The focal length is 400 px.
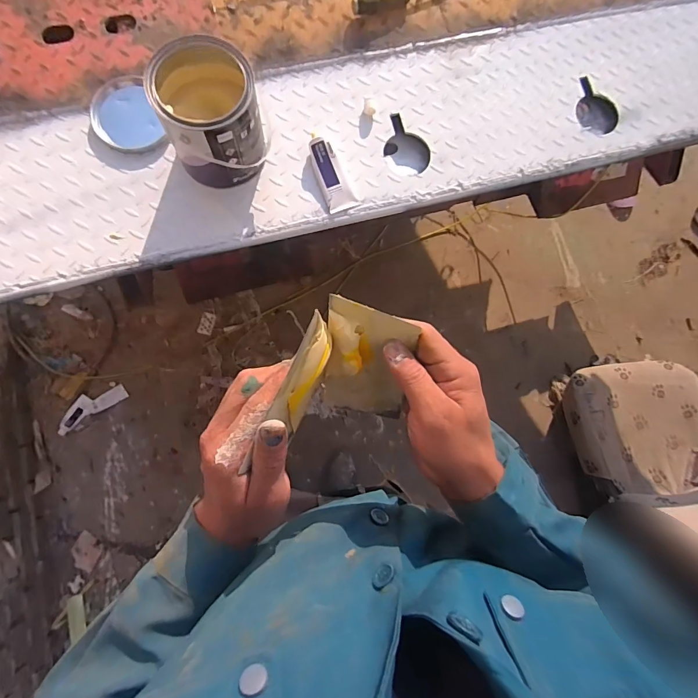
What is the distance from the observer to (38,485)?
4.576ft

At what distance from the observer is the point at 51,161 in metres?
0.69

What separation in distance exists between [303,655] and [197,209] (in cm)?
66.9

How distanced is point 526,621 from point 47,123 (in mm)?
960

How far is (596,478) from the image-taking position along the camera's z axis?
1.34m

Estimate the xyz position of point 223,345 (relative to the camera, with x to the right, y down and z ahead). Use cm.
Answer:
(-48.4, -1.5, 154.8)

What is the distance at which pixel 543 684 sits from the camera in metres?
0.22

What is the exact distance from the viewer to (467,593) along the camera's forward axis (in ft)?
0.86

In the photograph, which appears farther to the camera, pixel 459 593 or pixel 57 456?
pixel 57 456

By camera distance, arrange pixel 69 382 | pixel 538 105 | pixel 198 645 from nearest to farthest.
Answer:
pixel 198 645
pixel 538 105
pixel 69 382

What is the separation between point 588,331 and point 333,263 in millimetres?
1067

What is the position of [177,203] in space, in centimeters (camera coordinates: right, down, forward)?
(-29.7, -25.2, 69.6)

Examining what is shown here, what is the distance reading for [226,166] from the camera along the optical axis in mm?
658

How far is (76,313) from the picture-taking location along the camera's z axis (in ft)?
5.01

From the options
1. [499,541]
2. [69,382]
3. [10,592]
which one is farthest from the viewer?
[69,382]

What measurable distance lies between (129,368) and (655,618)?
5.273ft

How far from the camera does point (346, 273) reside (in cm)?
159.8

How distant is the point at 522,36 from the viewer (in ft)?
2.66

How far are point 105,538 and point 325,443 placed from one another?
832mm

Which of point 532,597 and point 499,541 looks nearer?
point 532,597

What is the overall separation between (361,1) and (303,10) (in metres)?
0.11

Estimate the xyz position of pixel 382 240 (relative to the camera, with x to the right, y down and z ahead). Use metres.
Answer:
(0.140, -0.457, 1.689)

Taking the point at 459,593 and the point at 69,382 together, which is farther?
the point at 69,382
